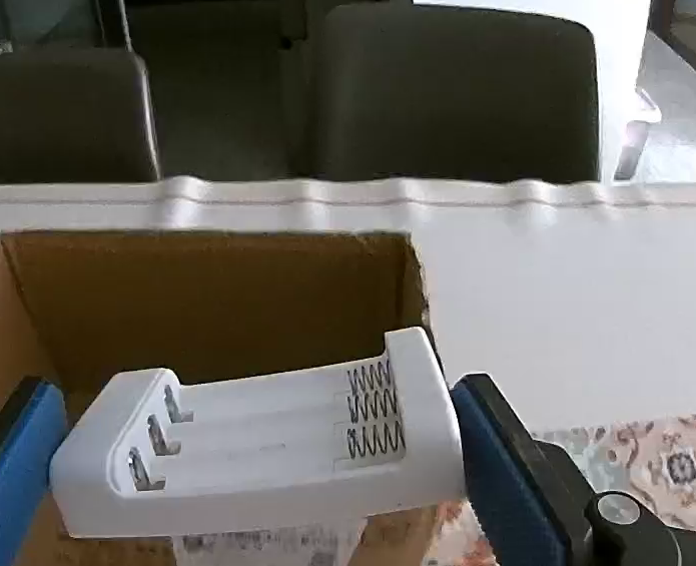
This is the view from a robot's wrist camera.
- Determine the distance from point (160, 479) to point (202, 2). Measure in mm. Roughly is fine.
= 3336
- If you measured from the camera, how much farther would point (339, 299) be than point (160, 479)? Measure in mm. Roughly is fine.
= 237
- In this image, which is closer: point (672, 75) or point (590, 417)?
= point (590, 417)
